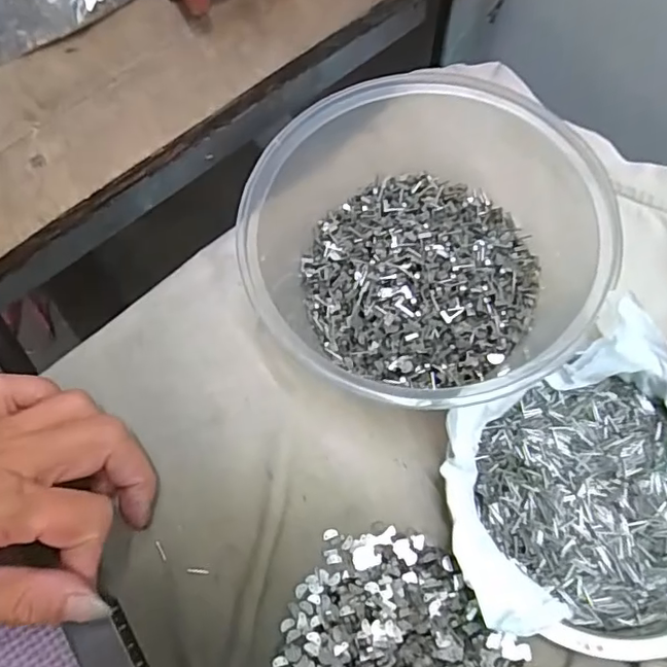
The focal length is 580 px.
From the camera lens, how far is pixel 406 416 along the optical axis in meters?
0.270

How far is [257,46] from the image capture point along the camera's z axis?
309mm

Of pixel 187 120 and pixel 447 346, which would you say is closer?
pixel 447 346

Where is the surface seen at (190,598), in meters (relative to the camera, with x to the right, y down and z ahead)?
(-0.061, 0.113, 0.248)

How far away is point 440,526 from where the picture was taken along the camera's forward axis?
252 millimetres

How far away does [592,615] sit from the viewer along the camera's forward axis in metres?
0.234

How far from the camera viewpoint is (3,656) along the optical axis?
0.246 metres

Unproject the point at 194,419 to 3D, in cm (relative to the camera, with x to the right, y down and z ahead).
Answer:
(-6.5, 4.0, 27.3)

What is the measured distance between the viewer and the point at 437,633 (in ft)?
0.758

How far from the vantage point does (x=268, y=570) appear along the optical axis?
0.249 meters

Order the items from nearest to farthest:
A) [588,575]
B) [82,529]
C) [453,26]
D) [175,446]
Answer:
[82,529] < [588,575] < [175,446] < [453,26]

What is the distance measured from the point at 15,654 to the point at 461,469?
20.3cm

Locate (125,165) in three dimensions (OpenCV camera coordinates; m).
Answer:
(-0.104, -0.084, 0.292)

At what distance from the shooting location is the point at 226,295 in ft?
0.977

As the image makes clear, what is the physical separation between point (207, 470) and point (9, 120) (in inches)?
8.30

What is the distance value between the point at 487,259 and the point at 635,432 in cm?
10.0

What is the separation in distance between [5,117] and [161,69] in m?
0.085

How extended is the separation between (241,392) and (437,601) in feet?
0.408

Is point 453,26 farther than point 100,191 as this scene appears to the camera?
Yes

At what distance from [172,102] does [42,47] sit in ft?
0.273

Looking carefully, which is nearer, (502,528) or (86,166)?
(502,528)

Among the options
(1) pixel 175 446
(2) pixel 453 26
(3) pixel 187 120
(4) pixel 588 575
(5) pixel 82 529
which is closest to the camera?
(5) pixel 82 529

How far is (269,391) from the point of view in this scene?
0.276m
